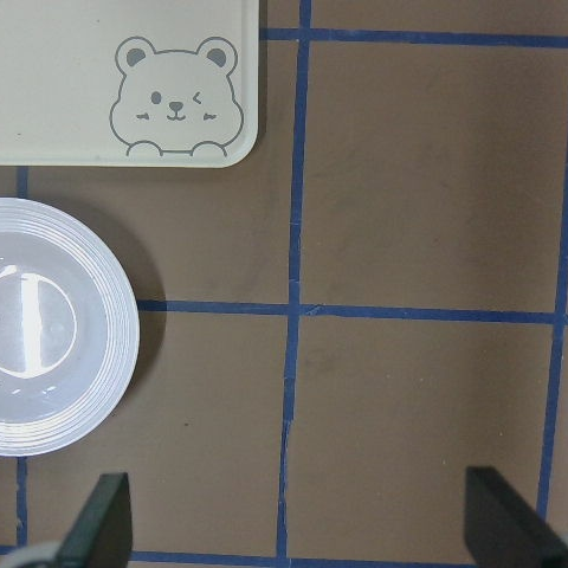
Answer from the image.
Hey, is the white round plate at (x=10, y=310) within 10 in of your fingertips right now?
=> nope
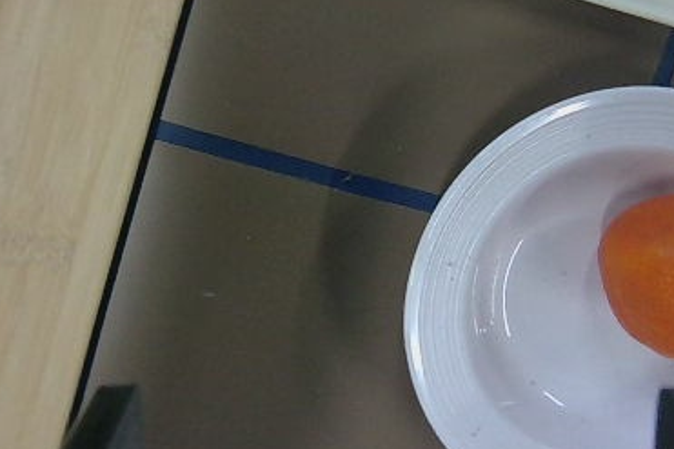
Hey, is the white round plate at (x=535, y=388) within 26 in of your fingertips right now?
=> yep
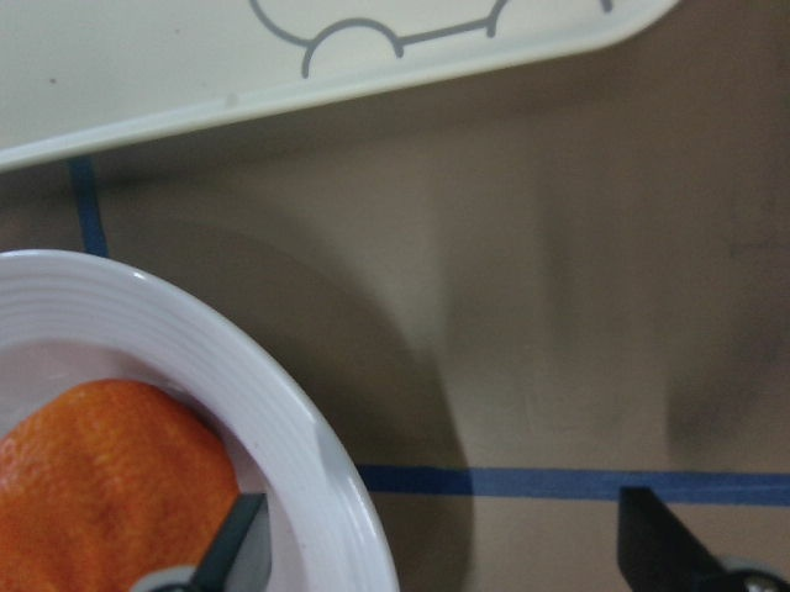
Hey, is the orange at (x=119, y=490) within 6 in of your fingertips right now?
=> yep
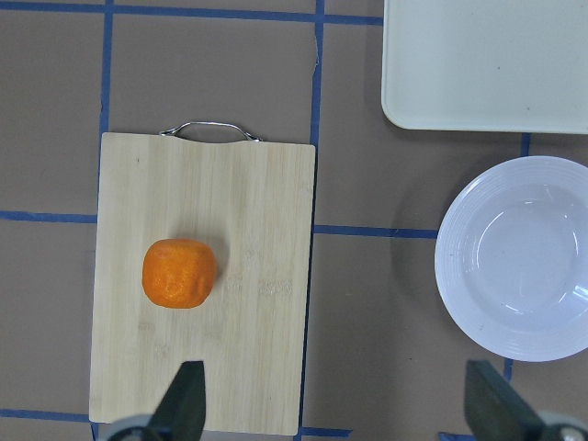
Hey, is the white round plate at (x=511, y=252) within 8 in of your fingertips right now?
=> nope
